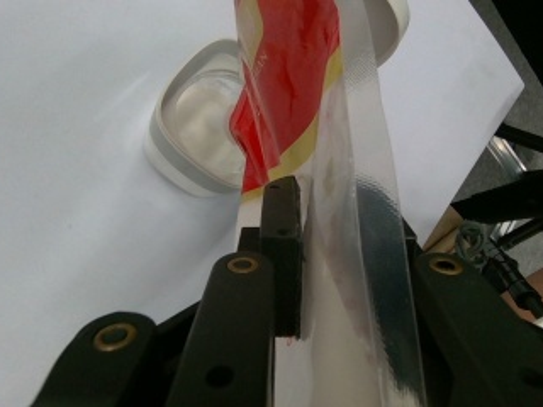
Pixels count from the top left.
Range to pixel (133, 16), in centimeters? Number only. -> 28.2
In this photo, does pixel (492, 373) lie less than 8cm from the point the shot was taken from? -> yes
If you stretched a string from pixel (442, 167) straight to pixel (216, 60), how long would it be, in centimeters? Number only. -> 28.6
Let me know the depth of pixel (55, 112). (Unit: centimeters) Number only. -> 26.0
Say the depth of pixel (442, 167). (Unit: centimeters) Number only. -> 39.4
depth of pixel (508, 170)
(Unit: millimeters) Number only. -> 1494
